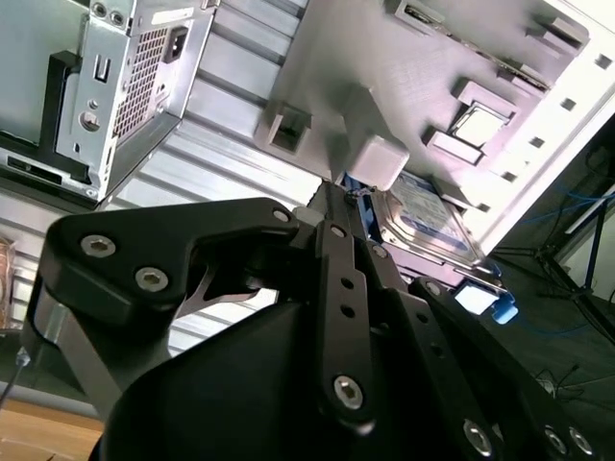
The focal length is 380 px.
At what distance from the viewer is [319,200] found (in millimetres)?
153

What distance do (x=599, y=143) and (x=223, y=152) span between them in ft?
4.282

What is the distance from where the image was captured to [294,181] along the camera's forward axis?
0.383 metres

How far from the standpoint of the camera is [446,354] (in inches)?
3.29

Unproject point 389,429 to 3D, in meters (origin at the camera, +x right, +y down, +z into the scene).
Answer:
(0.015, 0.036, 0.067)

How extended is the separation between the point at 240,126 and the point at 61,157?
18.3 centimetres

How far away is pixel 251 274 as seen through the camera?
0.360 feet

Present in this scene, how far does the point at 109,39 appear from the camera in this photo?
0.158 m

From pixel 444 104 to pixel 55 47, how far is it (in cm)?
28.9

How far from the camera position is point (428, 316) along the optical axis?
0.096 m

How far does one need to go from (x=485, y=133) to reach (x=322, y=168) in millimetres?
151

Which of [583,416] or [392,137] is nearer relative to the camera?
[392,137]

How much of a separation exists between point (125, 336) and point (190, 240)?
0.082 feet

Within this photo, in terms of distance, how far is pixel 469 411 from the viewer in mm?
69

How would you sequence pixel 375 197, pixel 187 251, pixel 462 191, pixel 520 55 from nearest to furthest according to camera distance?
pixel 187 251
pixel 375 197
pixel 520 55
pixel 462 191

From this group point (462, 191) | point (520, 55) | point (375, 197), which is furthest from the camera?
point (462, 191)

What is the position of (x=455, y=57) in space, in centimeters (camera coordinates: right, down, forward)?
(12.4, -14.3, 31.4)

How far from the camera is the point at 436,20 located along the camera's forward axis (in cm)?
28.0

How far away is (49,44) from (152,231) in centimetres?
14.9

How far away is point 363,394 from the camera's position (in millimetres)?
65

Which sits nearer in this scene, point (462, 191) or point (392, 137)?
point (392, 137)

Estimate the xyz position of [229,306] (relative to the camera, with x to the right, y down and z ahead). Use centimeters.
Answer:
(-9.6, 9.8, 47.4)
